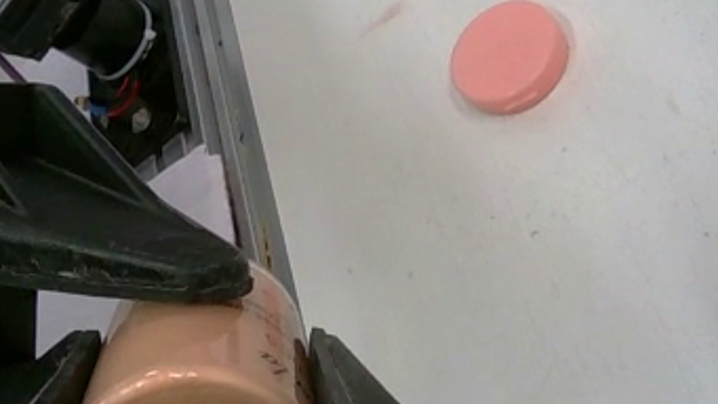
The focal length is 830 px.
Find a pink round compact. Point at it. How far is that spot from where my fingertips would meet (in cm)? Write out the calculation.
Where the fingertips would meet: pixel (207, 352), depth ≈ 14.9 cm
Pink round compact: pixel (510, 53), depth ≈ 39.7 cm
Ahead = object depth - fingertip depth = 39.7 - 14.9 = 24.8 cm
Right of the fingertips ≈ 13.6 cm
Down from the fingertips ≈ -11.7 cm
Total distance = √(ahead² + right² + down²) = √(24.8² + 13.6² + (-11.7)²) = 30.6 cm
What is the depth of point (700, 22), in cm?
35.4
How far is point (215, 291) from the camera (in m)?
0.128
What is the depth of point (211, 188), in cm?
54.0
